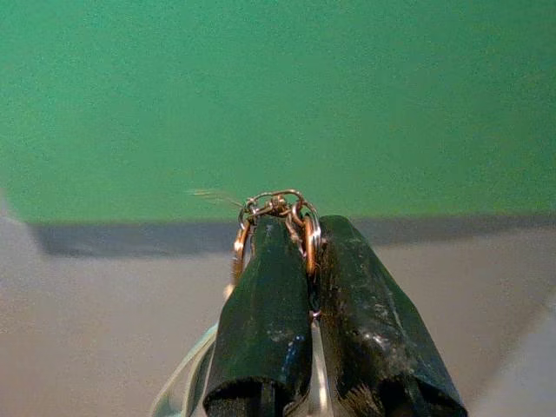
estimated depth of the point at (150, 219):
32.9 centimetres
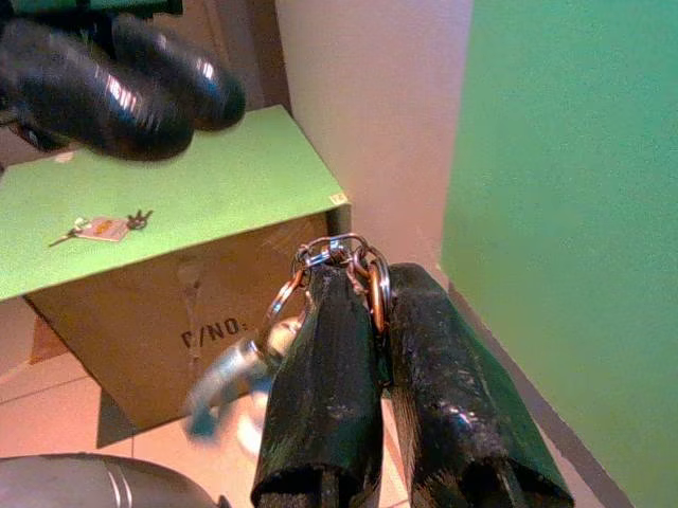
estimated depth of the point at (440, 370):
6.1 centimetres
